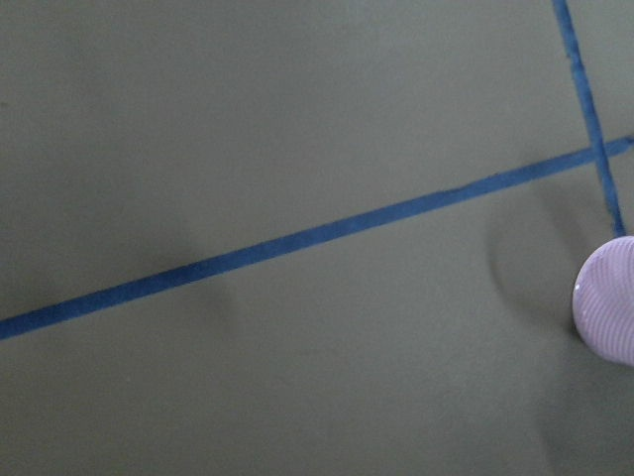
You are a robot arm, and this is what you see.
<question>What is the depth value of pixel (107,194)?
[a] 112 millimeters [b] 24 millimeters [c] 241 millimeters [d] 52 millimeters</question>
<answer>c</answer>
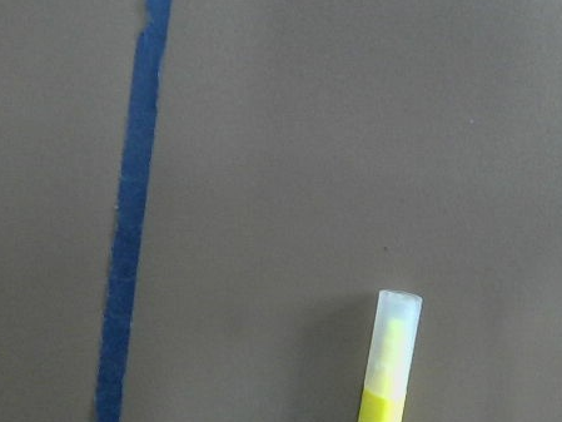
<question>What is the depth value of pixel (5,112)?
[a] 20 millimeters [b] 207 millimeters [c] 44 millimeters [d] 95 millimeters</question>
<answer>b</answer>
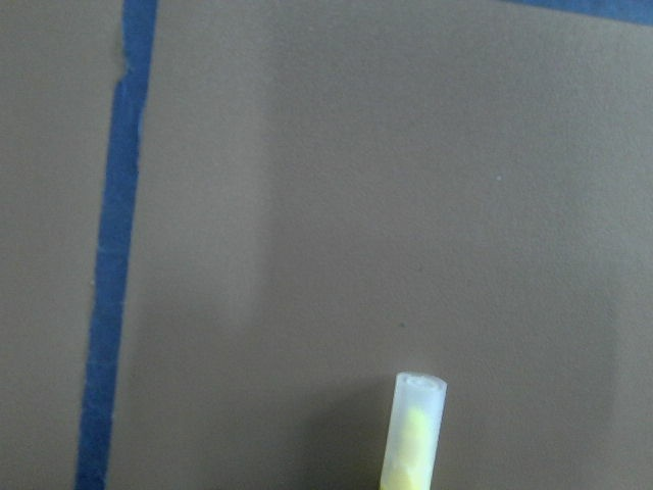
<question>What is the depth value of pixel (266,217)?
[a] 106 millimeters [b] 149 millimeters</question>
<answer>b</answer>
